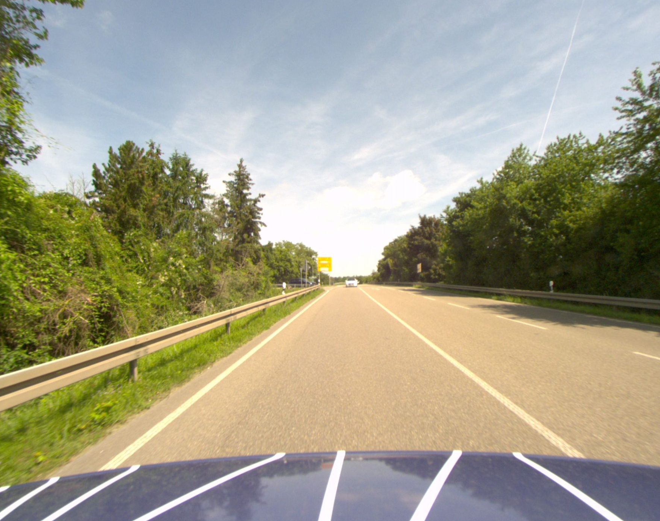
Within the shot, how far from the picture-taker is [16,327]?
771 centimetres

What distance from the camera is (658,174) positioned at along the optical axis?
1316 centimetres

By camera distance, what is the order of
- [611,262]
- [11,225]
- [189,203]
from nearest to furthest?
1. [11,225]
2. [611,262]
3. [189,203]

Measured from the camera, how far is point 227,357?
7238 millimetres

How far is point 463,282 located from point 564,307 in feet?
65.5

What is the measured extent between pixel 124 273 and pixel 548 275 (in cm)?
2265

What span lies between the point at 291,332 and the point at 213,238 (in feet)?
58.5

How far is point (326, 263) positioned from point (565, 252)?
50765 millimetres

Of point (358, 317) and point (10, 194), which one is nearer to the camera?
point (10, 194)

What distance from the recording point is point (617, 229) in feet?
50.5

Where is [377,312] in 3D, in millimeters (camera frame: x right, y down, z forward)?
(2152, 2362, 15269)

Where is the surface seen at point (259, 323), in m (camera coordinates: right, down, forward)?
(-2.40, 2.18, 11.74)

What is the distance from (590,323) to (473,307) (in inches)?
226

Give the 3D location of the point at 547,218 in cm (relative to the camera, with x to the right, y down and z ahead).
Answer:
(1418, -265, 2195)

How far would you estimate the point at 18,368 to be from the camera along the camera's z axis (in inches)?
260

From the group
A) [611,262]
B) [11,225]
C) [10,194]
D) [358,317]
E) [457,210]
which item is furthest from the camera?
[457,210]

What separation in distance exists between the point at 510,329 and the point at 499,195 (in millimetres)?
16440

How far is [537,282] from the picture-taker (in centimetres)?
2199

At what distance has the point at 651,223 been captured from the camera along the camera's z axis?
43.0 ft

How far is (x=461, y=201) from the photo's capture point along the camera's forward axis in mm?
34359

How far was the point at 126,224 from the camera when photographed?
19.1 meters

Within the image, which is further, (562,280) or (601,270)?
(562,280)

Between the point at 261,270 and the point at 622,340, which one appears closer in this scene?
the point at 622,340
